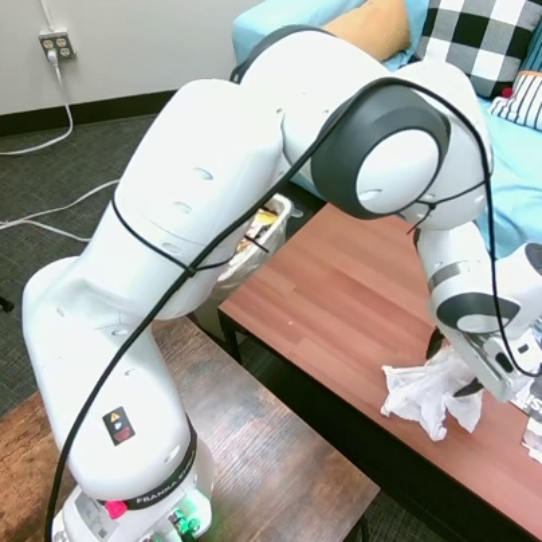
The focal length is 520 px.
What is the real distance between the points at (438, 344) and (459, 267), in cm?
27.2
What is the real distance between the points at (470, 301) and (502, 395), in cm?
22.7
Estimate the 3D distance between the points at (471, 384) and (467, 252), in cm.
28.2
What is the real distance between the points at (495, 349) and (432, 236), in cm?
19.4
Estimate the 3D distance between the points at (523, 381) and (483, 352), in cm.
7.1
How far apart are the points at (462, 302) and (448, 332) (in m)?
0.220
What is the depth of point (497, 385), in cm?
80.9
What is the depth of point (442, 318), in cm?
70.7
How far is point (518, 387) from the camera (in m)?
0.773
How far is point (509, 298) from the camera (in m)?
0.685
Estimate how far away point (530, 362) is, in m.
0.762
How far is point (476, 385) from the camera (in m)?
0.860
